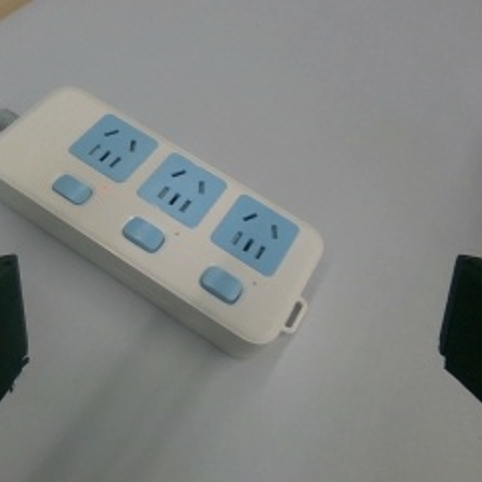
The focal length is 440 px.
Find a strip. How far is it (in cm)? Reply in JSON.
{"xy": [155, 215], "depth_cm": 20.5}
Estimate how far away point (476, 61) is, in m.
0.354
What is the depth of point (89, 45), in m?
0.296
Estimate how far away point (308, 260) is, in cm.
20.6
